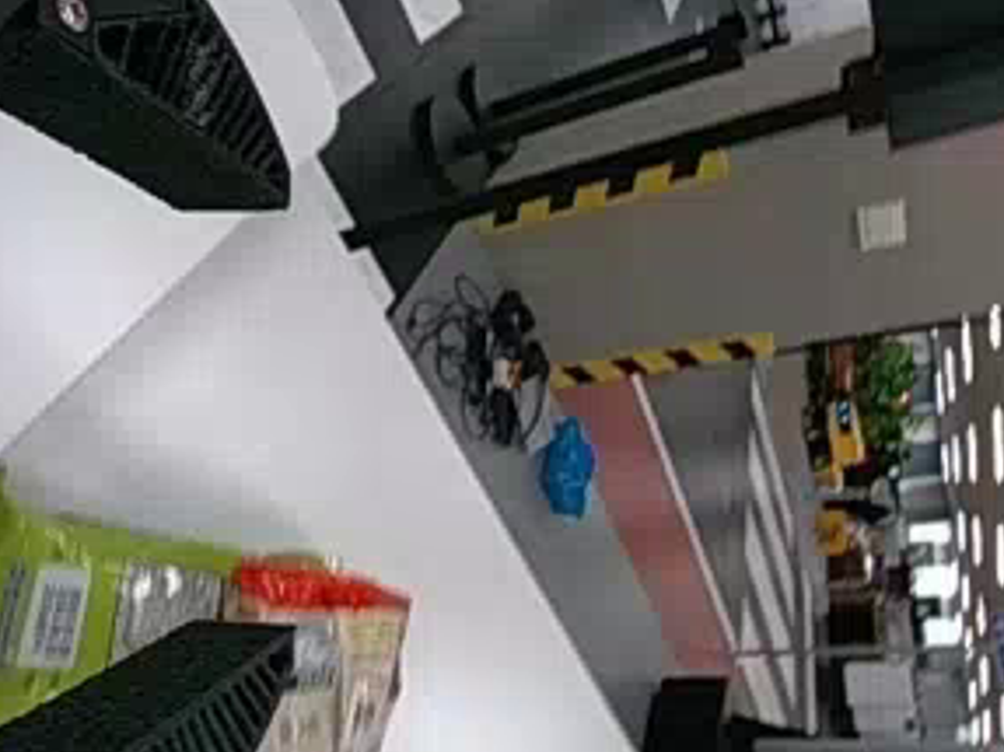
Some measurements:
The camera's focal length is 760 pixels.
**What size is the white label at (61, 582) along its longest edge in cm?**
3.8 cm.

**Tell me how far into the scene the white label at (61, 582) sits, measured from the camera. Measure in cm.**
30.8 cm.

